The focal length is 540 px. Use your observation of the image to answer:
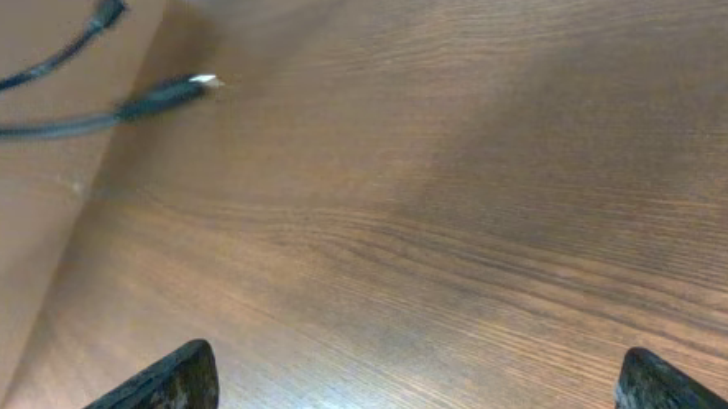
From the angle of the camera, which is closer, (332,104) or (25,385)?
(332,104)

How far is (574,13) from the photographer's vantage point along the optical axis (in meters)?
0.336

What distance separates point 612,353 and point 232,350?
0.356 meters

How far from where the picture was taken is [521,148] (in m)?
0.336

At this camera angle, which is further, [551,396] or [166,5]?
[166,5]

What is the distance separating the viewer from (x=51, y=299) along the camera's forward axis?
97.0 centimetres

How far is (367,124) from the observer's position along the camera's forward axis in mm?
467

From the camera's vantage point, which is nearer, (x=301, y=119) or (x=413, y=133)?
(x=413, y=133)

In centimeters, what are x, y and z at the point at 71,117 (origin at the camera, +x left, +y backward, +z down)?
(51.2, -99.2, -15.5)

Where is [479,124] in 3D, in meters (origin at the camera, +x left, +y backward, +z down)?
(-0.082, -0.370, -0.057)

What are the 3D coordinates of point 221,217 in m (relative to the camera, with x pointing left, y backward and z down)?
(0.156, -0.612, 0.014)

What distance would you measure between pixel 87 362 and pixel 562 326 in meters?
0.689

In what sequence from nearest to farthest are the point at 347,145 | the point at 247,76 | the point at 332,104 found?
the point at 347,145
the point at 332,104
the point at 247,76

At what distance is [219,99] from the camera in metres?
0.728

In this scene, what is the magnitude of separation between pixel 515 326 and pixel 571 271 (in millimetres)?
46

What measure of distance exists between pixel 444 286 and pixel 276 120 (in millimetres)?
315

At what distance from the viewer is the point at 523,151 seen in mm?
334

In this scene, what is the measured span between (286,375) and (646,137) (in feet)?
1.056

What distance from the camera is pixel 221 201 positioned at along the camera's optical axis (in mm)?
625

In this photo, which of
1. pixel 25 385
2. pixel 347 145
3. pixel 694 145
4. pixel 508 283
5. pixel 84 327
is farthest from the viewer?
pixel 25 385

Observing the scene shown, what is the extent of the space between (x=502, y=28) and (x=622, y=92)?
0.119 metres

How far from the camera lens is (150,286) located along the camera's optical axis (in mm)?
690

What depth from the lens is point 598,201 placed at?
0.286m
